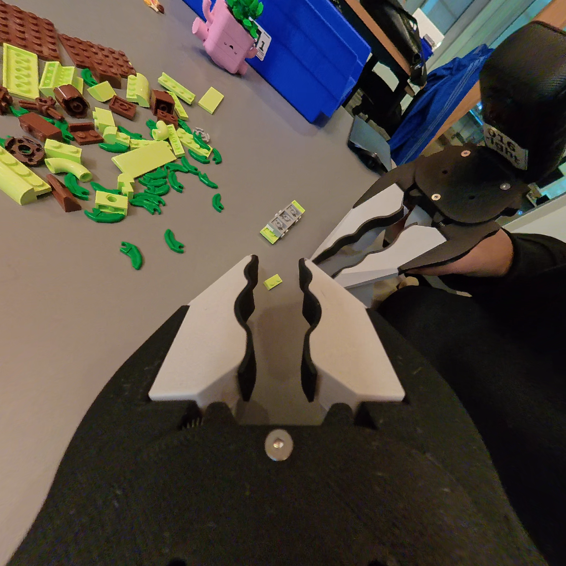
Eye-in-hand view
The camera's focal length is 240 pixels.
Can you tell how far point 490,335 is from the camera? Round it. Reply in plain English.
About 20 centimetres from the camera.

Quick one: depth of point 226,219? Round it. Reply in plain English.
Estimated at 20 centimetres.

Tell me the distance from the camera to point 119,546. Round it. Reply in plain English.
I'd estimate 4 centimetres.

What's the camera-distance offset of point 345,161 beyond point 89,213? Round it. Reply in plain English.
Around 27 centimetres deeper.

In this image, which is closer: point 189,335 or point 343,25? Reply in plain English.
point 189,335

distance from point 189,335 to point 119,546? Round it. Reply in plain English.
About 5 centimetres.

